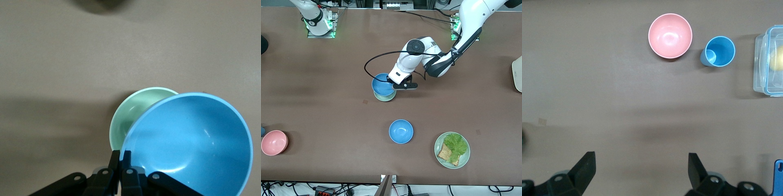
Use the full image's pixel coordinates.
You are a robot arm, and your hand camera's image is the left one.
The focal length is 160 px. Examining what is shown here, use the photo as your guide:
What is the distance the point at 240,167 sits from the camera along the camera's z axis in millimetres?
155

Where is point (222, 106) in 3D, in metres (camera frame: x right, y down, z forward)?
(0.085, 0.007, 0.148)

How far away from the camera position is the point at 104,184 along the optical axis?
99 mm

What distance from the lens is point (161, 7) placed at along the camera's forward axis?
0.267 meters

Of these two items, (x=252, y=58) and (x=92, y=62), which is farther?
(x=252, y=58)

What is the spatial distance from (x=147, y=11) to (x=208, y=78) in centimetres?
16.6

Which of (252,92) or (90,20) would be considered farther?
(252,92)

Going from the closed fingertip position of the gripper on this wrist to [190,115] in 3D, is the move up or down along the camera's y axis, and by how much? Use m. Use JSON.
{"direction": "up", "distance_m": 0.046}

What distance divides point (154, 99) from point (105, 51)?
0.372ft

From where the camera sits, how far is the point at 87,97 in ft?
0.857

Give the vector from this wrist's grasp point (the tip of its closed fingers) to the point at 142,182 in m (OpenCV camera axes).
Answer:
(0.018, -0.004, -0.053)

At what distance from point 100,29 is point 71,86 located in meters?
0.102

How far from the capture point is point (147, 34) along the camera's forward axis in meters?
0.269

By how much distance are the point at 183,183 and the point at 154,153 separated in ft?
0.148

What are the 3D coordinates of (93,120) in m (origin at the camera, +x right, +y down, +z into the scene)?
(-0.064, 0.035, 0.268)

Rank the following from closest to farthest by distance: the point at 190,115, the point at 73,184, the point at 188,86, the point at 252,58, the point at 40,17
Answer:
the point at 73,184, the point at 190,115, the point at 40,17, the point at 188,86, the point at 252,58

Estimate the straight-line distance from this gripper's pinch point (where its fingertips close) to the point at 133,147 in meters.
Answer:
0.018

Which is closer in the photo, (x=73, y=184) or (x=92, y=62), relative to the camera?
(x=73, y=184)

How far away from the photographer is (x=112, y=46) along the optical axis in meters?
0.259

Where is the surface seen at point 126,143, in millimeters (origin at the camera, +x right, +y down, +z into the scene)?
(-5, 40, 144)

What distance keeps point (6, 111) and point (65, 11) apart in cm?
17.6

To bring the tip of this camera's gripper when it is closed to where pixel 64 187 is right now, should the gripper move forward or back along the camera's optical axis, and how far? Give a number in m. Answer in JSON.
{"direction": "back", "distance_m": 0.065}

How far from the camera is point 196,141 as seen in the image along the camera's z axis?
0.583 ft

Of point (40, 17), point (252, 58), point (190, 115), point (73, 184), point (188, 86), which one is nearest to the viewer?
point (73, 184)

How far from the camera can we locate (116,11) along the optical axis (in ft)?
0.830

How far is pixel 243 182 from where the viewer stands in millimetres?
150

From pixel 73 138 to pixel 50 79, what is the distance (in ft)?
0.339
